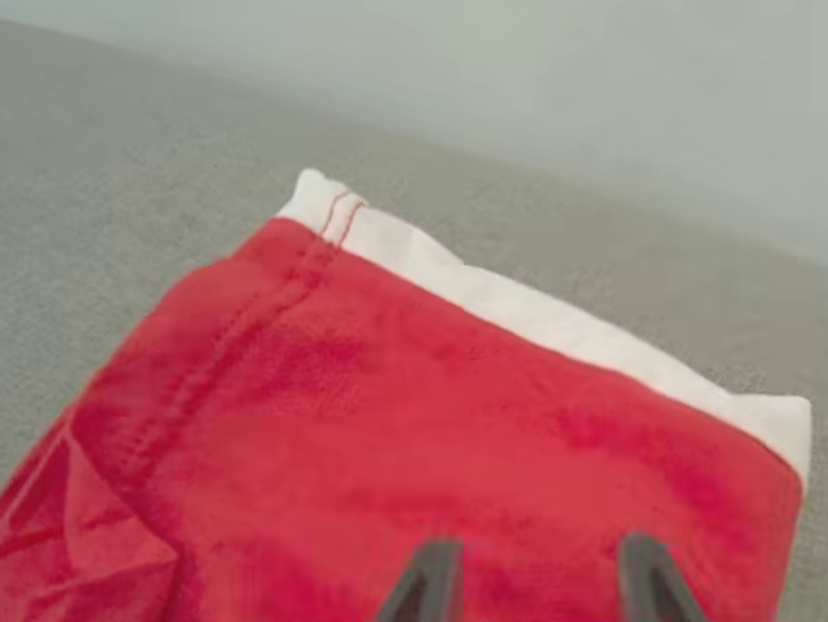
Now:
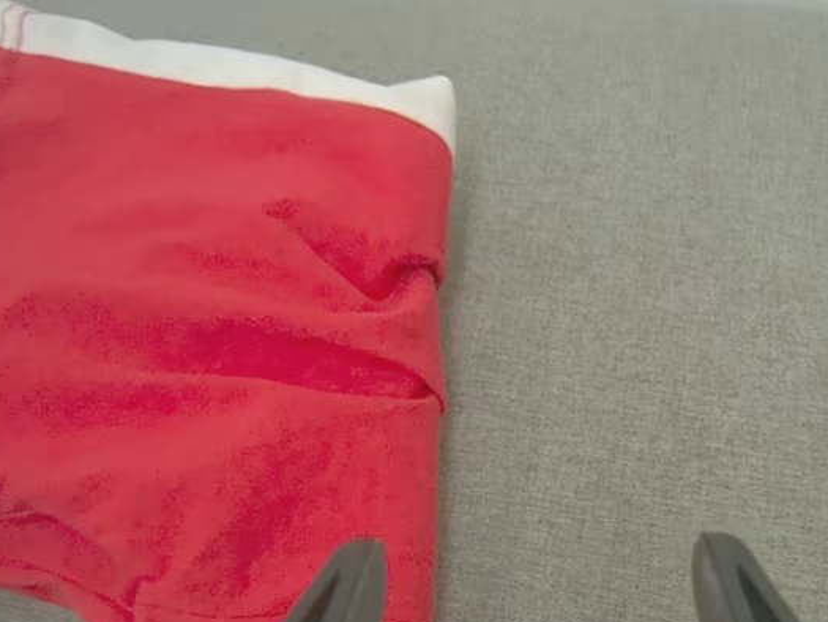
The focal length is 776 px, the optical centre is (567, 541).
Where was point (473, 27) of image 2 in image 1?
[781, 308]
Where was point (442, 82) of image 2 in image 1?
[800, 405]
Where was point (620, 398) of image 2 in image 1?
out of view
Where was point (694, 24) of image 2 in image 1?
out of view
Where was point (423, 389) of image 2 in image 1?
out of view
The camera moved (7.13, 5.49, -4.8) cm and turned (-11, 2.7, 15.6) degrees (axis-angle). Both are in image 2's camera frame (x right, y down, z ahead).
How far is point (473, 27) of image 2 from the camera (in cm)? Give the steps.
Match in image 1: (781, 308)
Lens distortion: small
With the camera's turn undone = (781, 308) rotated by (11, -2.7, -15.6) degrees = (663, 89)
Disparity in x = 663 - 473 = 190 px
Pixels from centre = 663 - 567 = 96 px
Depth = (focal length * move right - pixels from centre * move ahead) / disparity = (776 * 7.13 - 96 * (-4.8)) / 190 = (5532.88 - (-460.8)) / 190 = 5993.68 / 190 = 31.5 cm
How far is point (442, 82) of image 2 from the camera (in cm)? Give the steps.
Match in image 1: (800, 405)
Lens distortion: small
With the camera's turn undone = (800, 405) rotated by (11, -2.7, -15.6) degrees = (706, 191)
Disparity in x = 706 - 442 = 264 px
Pixels from centre = 706 - 567 = 139 px
Depth = (focal length * move right - pixels from centre * move ahead) / disparity = (776 * 7.13 - 139 * (-4.8)) / 264 = (5532.88 - (-667.2)) / 264 = 6200.08 / 264 = 23.5 cm
